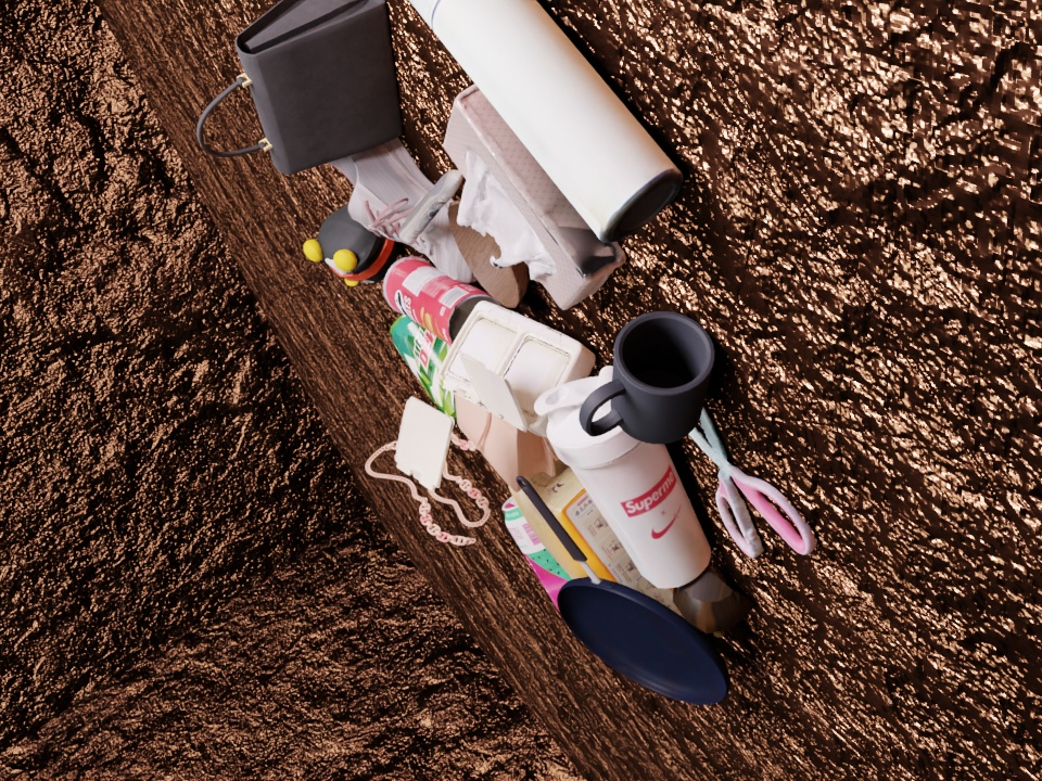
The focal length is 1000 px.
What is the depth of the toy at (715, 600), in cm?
95.9
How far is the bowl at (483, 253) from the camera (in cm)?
95.7
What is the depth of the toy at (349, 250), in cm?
129.5
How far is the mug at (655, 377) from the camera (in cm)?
74.2
